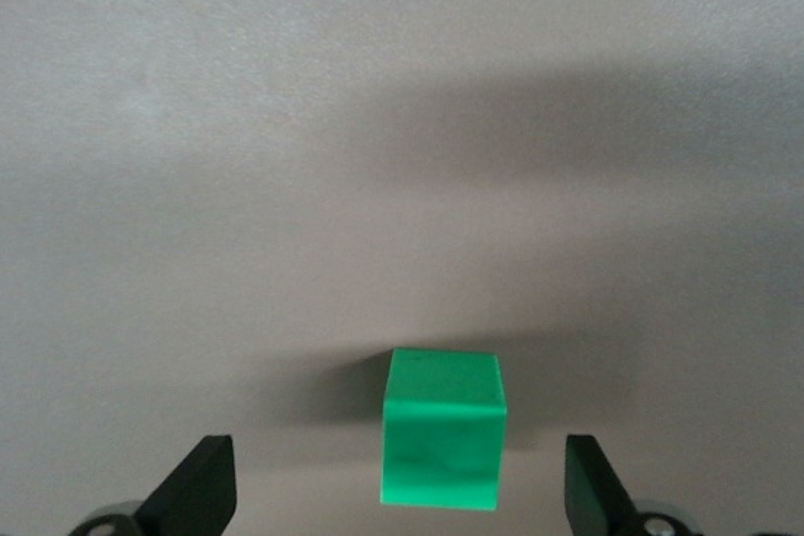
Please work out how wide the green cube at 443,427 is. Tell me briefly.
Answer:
Roughly 34 millimeters.
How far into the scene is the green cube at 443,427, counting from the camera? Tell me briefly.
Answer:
About 159 millimeters from the camera.
